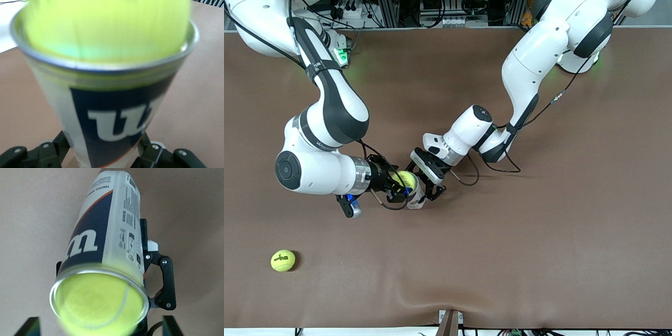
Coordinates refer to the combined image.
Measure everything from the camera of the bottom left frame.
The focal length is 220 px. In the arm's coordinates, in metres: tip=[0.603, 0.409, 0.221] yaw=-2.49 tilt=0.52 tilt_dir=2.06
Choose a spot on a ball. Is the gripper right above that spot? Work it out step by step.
Ball: pixel (99, 311)
Going straight down, the gripper lands at: (102, 315)
Offset right in the picture ≈ -0.002 m
Offset up in the picture ≈ 0.002 m
Picture right, in the arm's axes = (cos(yaw), sin(yaw)) = (cos(-2.49), sin(-2.49)) = (-0.795, -0.606)
Picture up, in the arm's axes = (-sin(yaw), cos(yaw)) = (0.606, -0.795)
Move = offset right · picture right + offset up · picture up = -0.002 · (-0.795, -0.606) + 0.002 · (0.606, -0.795) = (0.003, 0.000) m
Goal = tip + move = (0.603, 0.409) + (0.003, 0.000) = (0.606, 0.409) m
Distance to move = √(0.003² + 0.000²) = 0.003 m
Lined up (within 0.02 m)? 0.003 < 0.02, so yes
